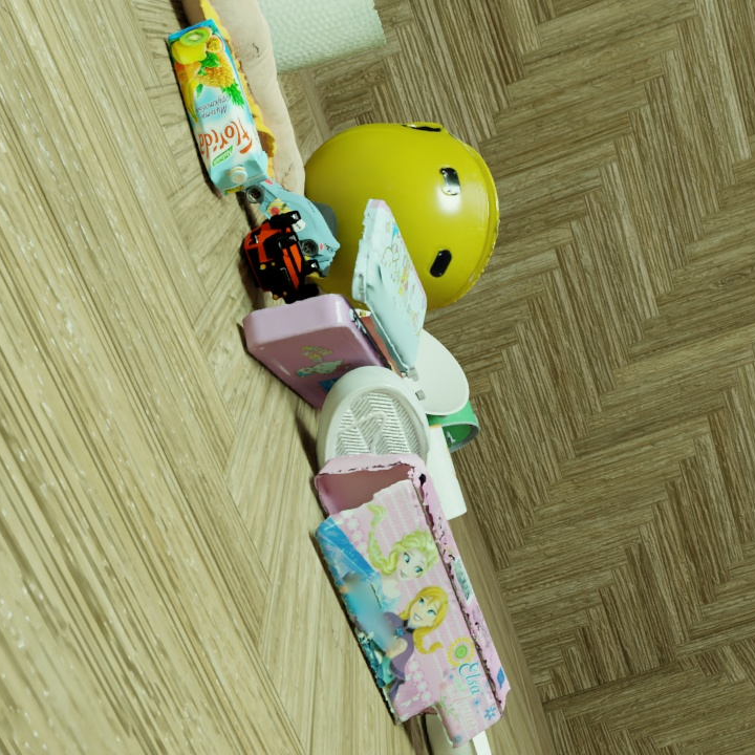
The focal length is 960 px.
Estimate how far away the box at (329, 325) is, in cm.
71.1
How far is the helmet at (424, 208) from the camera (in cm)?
98.4
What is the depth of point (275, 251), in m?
0.694
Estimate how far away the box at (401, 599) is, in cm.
68.7
